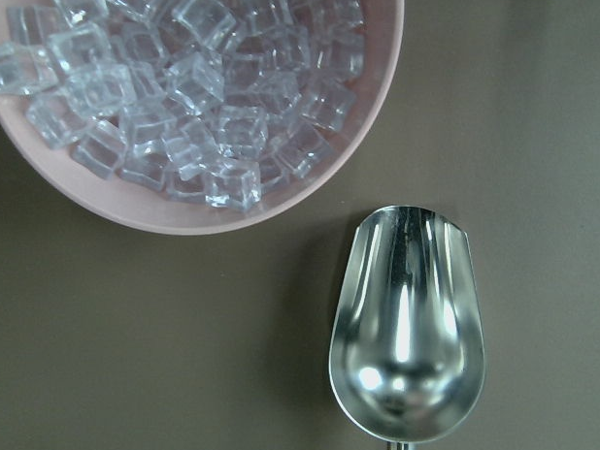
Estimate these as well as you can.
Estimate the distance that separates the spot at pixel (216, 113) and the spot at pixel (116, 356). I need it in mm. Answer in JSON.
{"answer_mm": 207}

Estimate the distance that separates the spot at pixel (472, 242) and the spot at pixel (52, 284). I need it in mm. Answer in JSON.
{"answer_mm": 304}

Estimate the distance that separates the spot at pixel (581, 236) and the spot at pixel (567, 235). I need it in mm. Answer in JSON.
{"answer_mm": 9}

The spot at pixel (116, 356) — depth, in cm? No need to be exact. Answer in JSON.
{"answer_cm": 34}

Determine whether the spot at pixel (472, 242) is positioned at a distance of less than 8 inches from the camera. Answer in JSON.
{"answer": false}

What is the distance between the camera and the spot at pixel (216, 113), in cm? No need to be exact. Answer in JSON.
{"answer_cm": 25}

